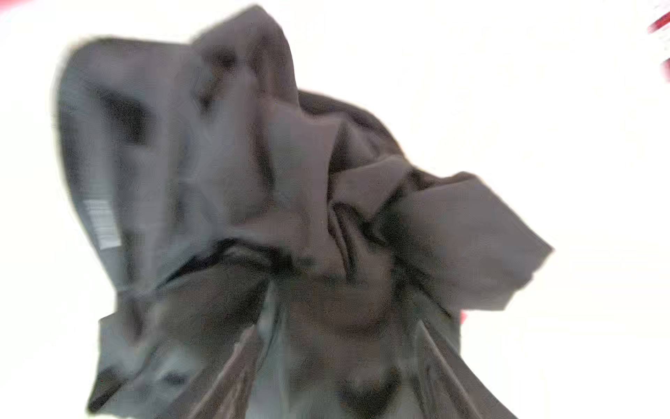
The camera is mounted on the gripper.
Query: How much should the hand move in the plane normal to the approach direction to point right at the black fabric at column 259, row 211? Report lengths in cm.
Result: left: 3.0 centimetres, up: 4.3 centimetres
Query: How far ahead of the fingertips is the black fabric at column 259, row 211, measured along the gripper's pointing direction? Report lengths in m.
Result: 0.021 metres
